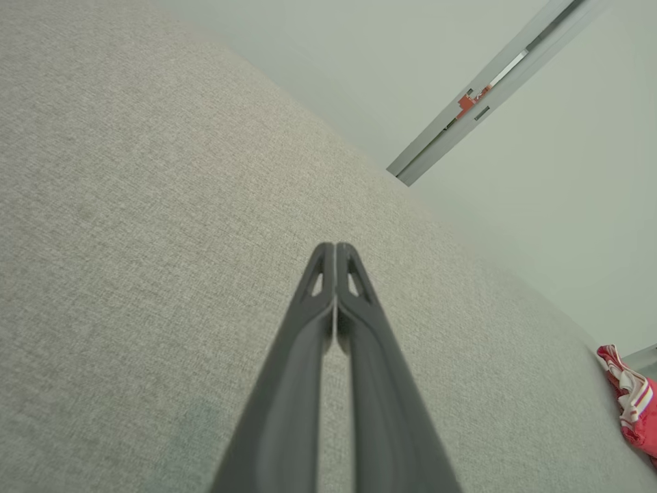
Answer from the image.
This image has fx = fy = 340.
Measure how much further back the spot at pixel column 62, row 124 is relative to the spot at pixel column 111, row 446. I need it in inches. -> 2.2in
Can you tell if the spot at pixel column 120, row 427 is more than 7in away from the camera? Reply YES or NO. -> NO
Is the distance from the camera to the spot at pixel column 497, row 286 greater than the distance to the spot at pixel column 380, row 350? Reply YES or NO. -> YES
what is distance of the spot at pixel column 300, row 377 to the camera
I need it in inches. -> 2.5in
I need to know if the spot at pixel column 368, row 174 is closer than 31in to the camera. Reply YES or NO. -> YES
Not the pixel distance, the real one: how far is the spot at pixel column 300, row 377 from the spot at pixel column 380, row 350 (inches)? -> 0.7in
Checking: how far is the spot at pixel column 111, row 446 from the spot at pixel column 62, row 124 (inches)? -> 7.0in
From the spot at pixel column 368, row 174, how far is the spot at pixel column 497, row 286 (inches)? -> 8.8in
